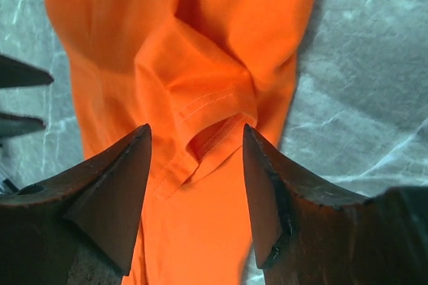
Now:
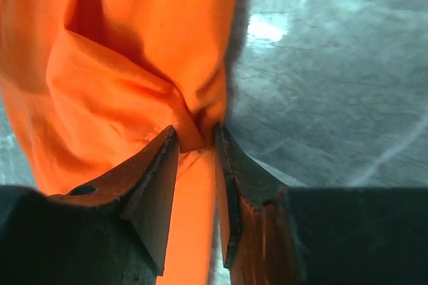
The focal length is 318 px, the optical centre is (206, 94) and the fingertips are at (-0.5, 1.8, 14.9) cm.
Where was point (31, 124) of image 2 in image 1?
[102, 103]
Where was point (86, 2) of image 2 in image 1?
out of view
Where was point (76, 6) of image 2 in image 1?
[177, 0]
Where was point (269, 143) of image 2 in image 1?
[327, 116]
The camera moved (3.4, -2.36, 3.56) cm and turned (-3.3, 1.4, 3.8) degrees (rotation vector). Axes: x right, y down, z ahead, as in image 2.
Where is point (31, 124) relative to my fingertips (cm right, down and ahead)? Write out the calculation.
Same point in image 1: (102, 103)
Lens distortion: small
Without the rotation = (102, 103) rotated by (3.3, -1.4, -3.8) degrees = (94, 92)
Disparity in x = 94 − 31 = 63 px
Pixels from centre = 94 − 206 = -112 px
Depth = (focal length × move right − pixels from centre × move ahead) / disparity = (318 × 3.4 − (-112) × 3.56) / 63 = (1081.2 − (-398.72)) / 63 = 1479.92 / 63 = 23.5 cm
Right of the camera ≈ -13.1 cm
Down from the camera ≈ 2.3 cm
From the fingertips = (right, down, depth) − fingertips = (-13.1, 2.3, 23.5) − (-0.5, 1.8, 14.9) = (-12.6, 0.5, 8.6) cm
Between the fingers? no
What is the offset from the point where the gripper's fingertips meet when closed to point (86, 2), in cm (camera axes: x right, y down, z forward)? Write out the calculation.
Same point in image 1: out of view, so can't triangulate
Depth by eye ≈ 14.6 cm
Right of the camera = (x − centre x) × depth / focal length = (86 − 206) × 14.6 / 318 = -5.5 cm
Down from the camera = (y − centre y) × depth / focal length = (2 − 94) × 14.6 / 318 = -4.2 cm
From the fingertips = (right, down, depth) − fingertips = (-5.5, -4.2, 14.6) − (-0.5, 1.8, 14.9) = (-5.0, -6.0, -0.3) cm
Between the fingers? no
